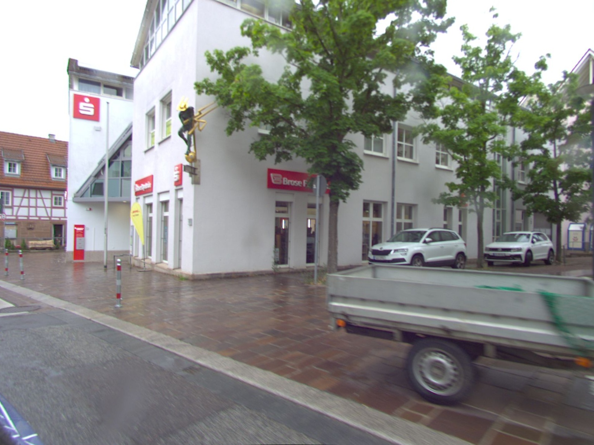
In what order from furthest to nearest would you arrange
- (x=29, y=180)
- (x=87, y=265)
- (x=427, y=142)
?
(x=29, y=180) → (x=87, y=265) → (x=427, y=142)

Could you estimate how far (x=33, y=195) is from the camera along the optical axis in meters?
32.9

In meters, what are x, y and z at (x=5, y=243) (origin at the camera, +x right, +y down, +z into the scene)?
(-25.21, 1.74, 31.68)

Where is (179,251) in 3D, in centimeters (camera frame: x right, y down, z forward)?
(-395, 97, 1242)

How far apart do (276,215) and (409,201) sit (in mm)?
7215

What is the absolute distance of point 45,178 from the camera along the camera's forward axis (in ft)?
112

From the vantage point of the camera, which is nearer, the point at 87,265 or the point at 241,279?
the point at 241,279

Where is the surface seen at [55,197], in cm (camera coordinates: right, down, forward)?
(-2242, -222, 3407)

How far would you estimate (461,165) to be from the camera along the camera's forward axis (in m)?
17.8

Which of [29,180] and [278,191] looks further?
[29,180]

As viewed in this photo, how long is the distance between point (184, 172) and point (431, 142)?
9.81m

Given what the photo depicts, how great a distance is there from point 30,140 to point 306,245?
36083mm

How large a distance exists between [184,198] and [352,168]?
211 inches

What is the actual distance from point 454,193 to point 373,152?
6028 mm

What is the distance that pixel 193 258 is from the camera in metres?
10.9

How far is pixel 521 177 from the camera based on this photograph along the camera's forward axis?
24.2 meters

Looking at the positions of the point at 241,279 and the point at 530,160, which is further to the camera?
the point at 530,160

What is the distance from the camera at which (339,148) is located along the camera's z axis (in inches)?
399

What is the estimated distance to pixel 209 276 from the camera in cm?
1118

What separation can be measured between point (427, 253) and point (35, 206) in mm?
34746

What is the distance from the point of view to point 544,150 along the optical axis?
828 inches

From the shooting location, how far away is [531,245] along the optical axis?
17.3 m

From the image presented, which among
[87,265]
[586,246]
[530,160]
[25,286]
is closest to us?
[25,286]
